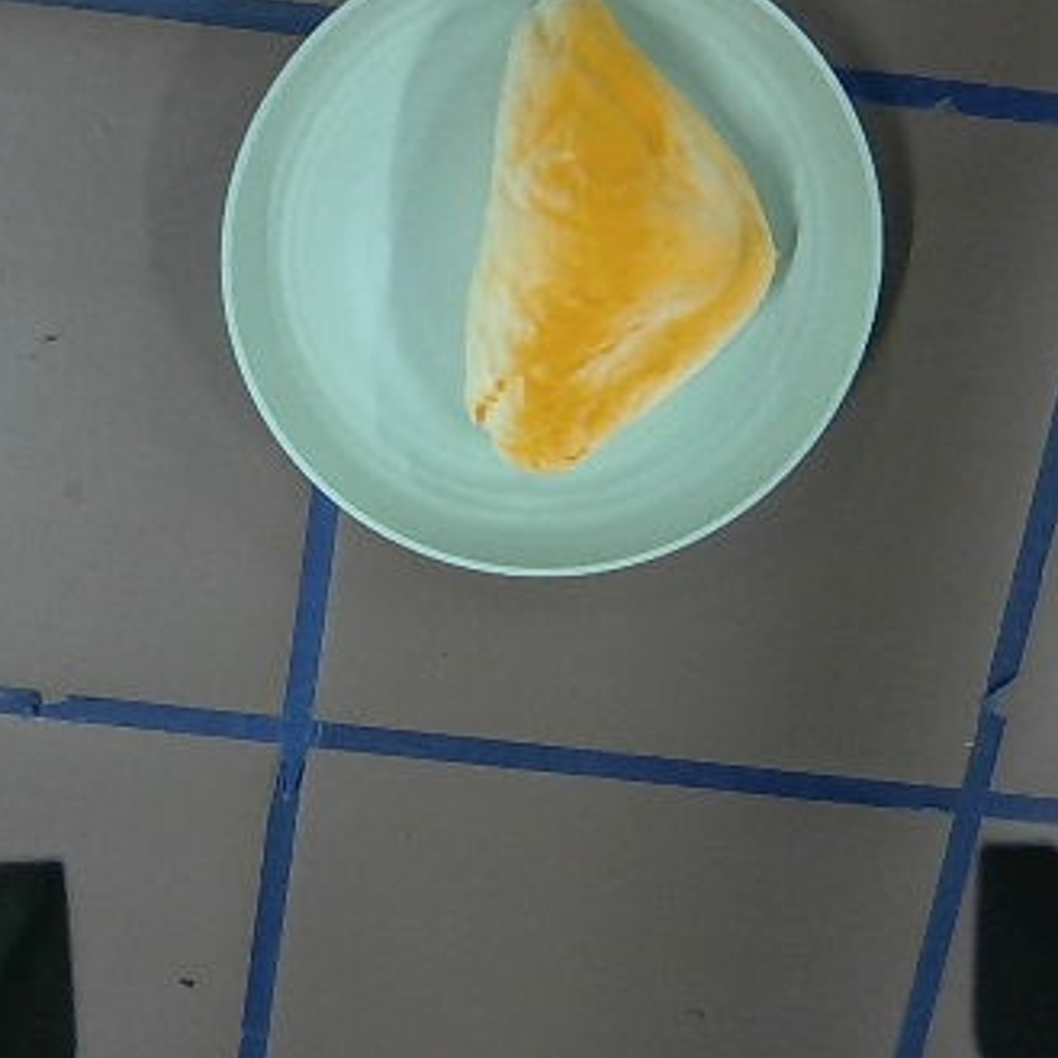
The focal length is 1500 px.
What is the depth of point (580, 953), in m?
0.535
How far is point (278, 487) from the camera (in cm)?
49.2
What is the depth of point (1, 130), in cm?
46.3
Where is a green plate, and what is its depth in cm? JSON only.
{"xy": [329, 377], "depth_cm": 47.1}
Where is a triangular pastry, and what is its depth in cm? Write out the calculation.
Location: (609, 233)
Edge pixels: (468, 318), (701, 116)
Size in pixels = √((701 − 468)² + (318 − 116)²) = 308 px
Real size ≈ 9.0 cm
Distance = focal length × real size ÷ size in pixels = 1500 × 9.0 ÷ 308 = 43.8 cm
